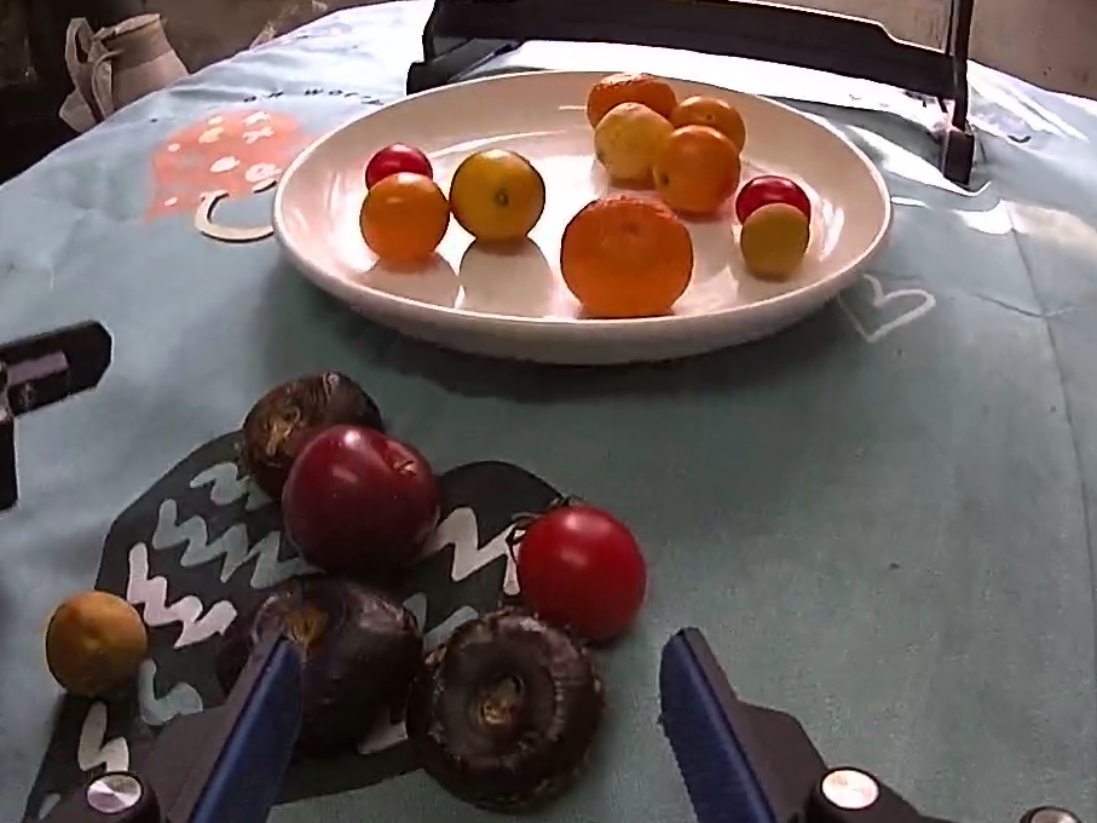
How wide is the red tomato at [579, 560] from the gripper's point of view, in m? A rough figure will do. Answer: I'd estimate 0.03 metres.
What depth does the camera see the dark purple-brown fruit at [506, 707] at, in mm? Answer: Looks like 146 millimetres.
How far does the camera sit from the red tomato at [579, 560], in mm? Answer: I'd estimate 163 millimetres.
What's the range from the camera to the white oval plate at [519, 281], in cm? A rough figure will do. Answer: Depth: 27 centimetres.
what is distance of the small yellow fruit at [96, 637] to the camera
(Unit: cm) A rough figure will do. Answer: Roughly 17 centimetres.
